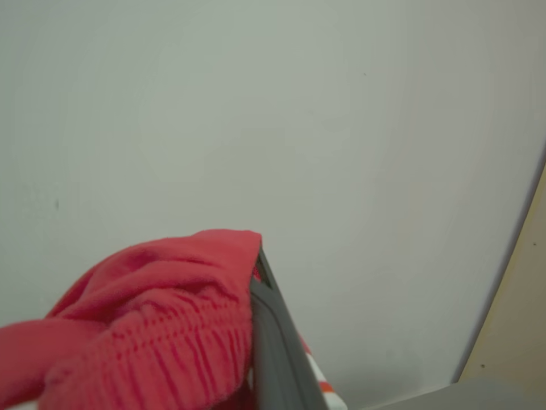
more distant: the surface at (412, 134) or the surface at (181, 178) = surface at (412, 134)
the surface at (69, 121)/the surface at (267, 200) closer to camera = surface at (69, 121)
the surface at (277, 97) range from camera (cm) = 46
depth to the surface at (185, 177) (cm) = 42
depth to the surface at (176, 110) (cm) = 40
